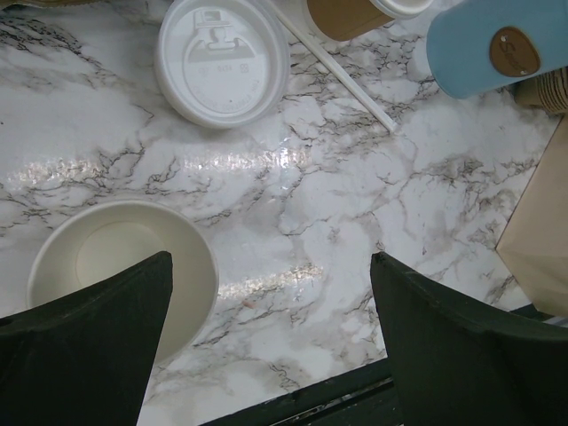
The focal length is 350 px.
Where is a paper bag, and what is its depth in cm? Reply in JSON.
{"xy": [533, 244], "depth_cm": 43.2}
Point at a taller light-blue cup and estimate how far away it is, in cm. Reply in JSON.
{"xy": [485, 44], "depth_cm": 34.3}
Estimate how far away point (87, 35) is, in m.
0.240
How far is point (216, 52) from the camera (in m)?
0.243
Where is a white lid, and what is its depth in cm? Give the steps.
Position in the image: (222, 66)
Endpoints: (155, 64), (289, 64)
Apparent size = 289 - 155 = 134 px
Physical size ~ 9.6 cm
Distance = focal length * physical size / apparent size = 350 * 9.6 / 134 = 25.1 cm
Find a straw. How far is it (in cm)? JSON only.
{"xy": [306, 39], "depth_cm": 32.0}
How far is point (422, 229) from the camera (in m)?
0.400
